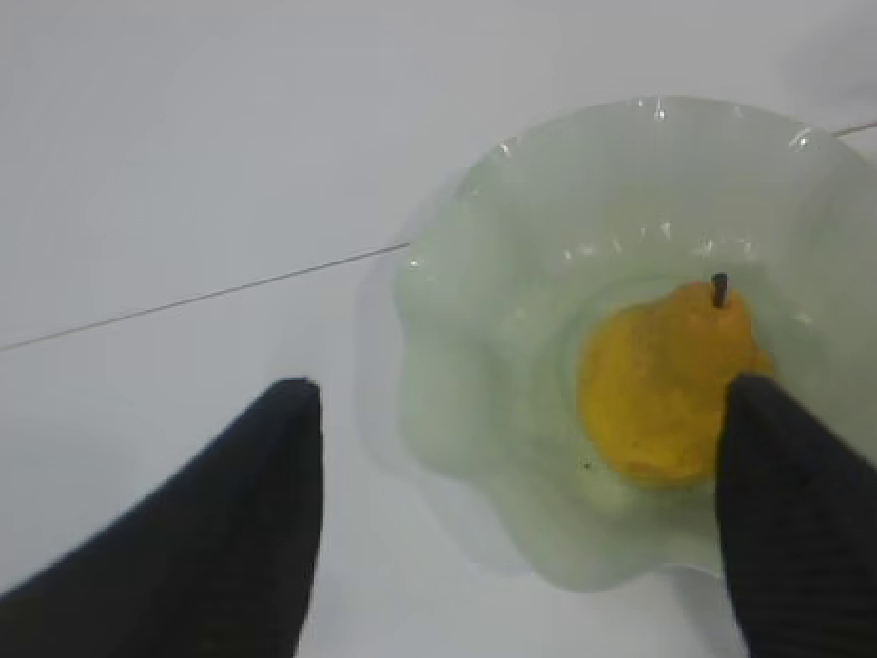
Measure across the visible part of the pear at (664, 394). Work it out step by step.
Physical span: about 7.1 cm
Edges: (585, 426), (766, 355)
Apparent span = sqrt((766 - 585)^2 + (426 - 355)^2) = 194 px
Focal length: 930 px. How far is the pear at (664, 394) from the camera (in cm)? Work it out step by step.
Depth = focal length * physical span / apparent span = 930 * 7.1 / 194 = 34.0 cm
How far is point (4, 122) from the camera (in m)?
0.564
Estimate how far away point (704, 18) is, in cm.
53.9
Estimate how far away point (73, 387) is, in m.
0.440
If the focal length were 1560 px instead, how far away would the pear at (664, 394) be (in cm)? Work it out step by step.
Depth = focal length * physical span / apparent span = 1560 * 7.1 / 194 = 57.1 cm
